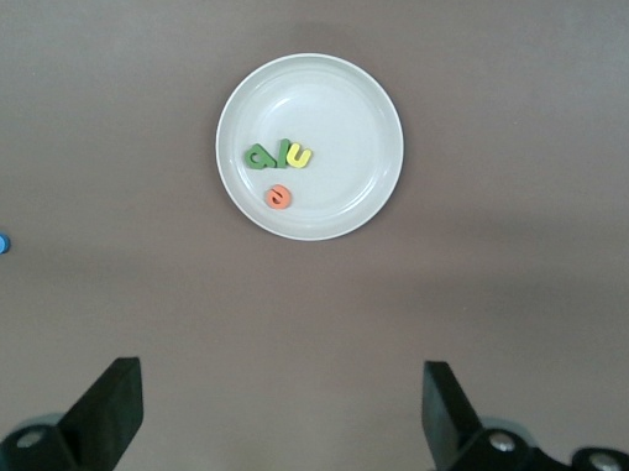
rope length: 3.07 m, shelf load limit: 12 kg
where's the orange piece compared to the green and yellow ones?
it's just below them, on the same plate.
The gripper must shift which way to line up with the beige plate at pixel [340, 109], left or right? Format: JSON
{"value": "right"}
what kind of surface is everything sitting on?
a plain greyish-brown surface
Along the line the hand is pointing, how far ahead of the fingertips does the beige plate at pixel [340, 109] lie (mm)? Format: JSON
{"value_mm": 369}
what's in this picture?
a top-down view of a round whitish plate holding a few small colourful letter-shaped pieces, with two dark gripper fingers at the bottom and a bit of something blue at the left edge.
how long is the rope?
the rope is 3.07 m long.
